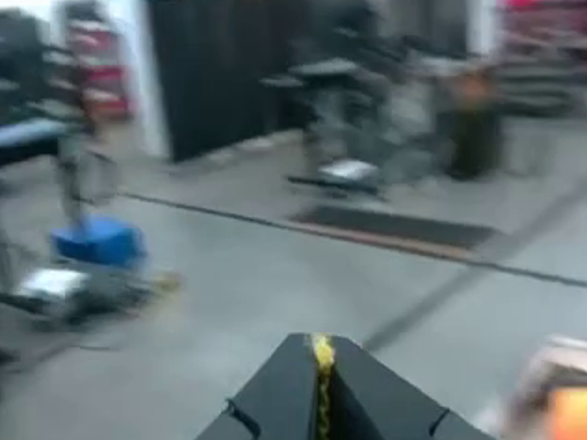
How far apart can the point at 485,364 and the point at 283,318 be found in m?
0.979

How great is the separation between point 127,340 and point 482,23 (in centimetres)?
436.8

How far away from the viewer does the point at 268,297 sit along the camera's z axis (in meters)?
3.148

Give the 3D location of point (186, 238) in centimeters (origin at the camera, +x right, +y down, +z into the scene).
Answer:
(-75.4, 13.5, 419.4)

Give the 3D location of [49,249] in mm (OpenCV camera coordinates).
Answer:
(-1626, 199, 3907)

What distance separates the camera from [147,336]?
2874mm

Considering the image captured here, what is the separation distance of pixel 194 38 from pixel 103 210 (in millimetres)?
1770

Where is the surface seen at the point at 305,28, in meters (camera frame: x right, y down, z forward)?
(0.102, -1.774, 5.728)

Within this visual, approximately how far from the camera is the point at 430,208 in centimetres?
421.0

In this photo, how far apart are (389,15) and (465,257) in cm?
294.8

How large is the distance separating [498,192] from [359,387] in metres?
4.565

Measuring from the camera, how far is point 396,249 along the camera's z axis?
142.38 inches

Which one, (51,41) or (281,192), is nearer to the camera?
(51,41)

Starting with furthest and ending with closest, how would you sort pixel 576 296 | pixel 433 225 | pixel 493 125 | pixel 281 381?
pixel 493 125 > pixel 433 225 > pixel 576 296 > pixel 281 381

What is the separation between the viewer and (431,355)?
8.132 ft

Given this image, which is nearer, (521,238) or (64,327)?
(64,327)

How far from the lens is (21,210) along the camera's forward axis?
15.296ft

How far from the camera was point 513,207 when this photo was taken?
13.366 ft

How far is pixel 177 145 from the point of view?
5.675 m

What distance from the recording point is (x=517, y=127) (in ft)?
18.978

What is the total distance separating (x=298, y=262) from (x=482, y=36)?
325.8 centimetres

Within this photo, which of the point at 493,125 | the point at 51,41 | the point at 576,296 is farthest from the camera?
the point at 493,125

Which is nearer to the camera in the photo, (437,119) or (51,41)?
(51,41)
